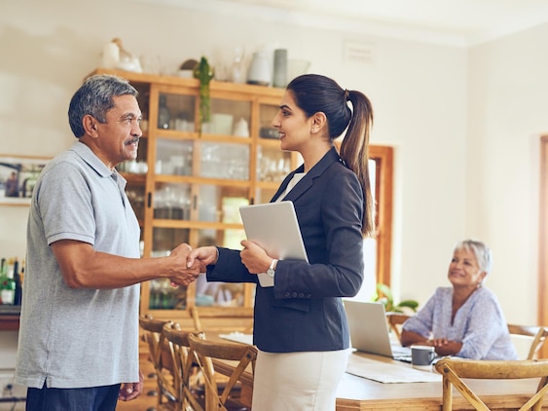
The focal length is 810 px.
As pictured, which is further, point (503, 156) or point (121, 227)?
point (503, 156)

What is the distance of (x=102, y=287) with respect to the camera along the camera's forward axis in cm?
193

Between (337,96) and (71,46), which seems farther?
(71,46)

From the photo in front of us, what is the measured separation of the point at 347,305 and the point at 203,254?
140cm

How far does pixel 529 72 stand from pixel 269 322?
431cm

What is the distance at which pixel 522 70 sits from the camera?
5781 mm

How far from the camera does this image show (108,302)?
6.52 ft

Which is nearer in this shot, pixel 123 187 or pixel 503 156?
pixel 123 187

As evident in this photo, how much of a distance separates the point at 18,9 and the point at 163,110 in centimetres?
113

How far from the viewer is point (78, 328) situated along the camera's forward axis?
1.93m

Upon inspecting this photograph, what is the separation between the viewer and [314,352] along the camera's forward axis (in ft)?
6.40

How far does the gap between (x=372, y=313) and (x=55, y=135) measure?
2851 millimetres

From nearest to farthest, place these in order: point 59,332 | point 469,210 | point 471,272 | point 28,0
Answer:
point 59,332 < point 471,272 < point 28,0 < point 469,210

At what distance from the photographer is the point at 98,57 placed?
5401 mm

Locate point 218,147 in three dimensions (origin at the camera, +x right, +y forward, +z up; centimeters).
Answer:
(-37, 543, 39)

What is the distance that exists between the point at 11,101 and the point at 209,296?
5.94 feet

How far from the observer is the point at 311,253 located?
6.59 feet

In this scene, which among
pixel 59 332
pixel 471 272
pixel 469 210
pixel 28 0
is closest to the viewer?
pixel 59 332

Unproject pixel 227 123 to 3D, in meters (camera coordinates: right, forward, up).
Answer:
(-0.32, 5.46, 0.55)

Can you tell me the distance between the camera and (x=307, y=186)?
6.68 feet

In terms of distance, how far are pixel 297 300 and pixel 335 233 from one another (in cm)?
19

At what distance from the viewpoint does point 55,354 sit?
1.89m

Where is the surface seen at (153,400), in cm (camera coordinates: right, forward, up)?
(-75, 502, -121)
